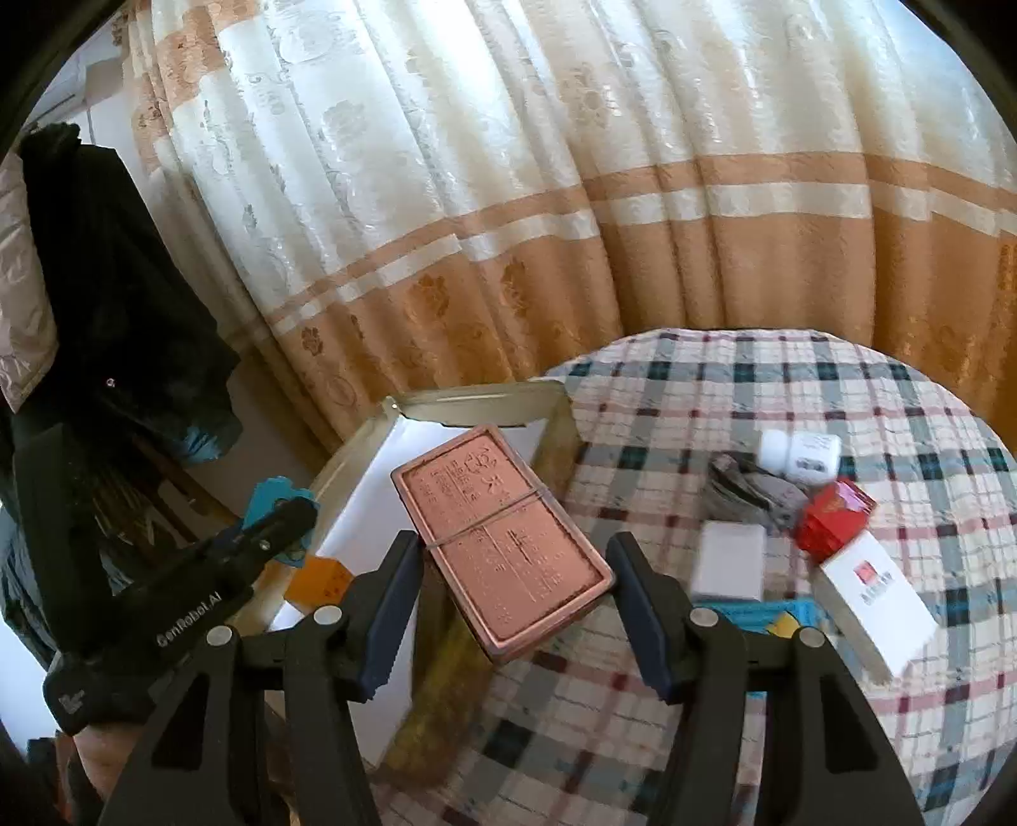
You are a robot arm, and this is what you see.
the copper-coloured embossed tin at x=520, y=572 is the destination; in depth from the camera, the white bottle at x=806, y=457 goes closer
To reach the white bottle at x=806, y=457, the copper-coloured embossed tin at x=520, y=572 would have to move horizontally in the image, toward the right.
